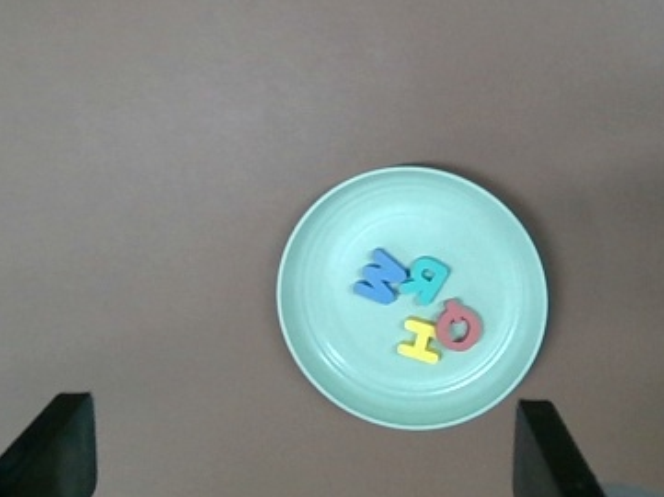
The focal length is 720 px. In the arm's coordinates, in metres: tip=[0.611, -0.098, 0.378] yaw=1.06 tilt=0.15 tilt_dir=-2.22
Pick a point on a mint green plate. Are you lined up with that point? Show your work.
Mint green plate: at (409, 212)
Going straight down, the gripper lands at: (416, 213)
Gap right in the picture ≈ -0.005 m
Gap up in the picture ≈ 0.001 m
Picture right, in the arm's axes = (cos(yaw), sin(yaw)) = (cos(1.06), sin(1.06)) = (0.489, 0.872)
Picture up, in the arm's axes = (-sin(yaw), cos(yaw)) = (-0.872, 0.489)
Move = gap right × picture right + gap up × picture up = -0.005 × (0.489, 0.872) + 0.001 × (-0.872, 0.489) = (-0.003, -0.004) m
Target = tip + move = (0.611, -0.098) + (-0.003, -0.004) = (0.608, -0.102) m
Distance to move = √((-0.003)² + (-0.004)²) = 0.005 m
Lined up (within 0.02 m)? 0.005 < 0.02, so yes
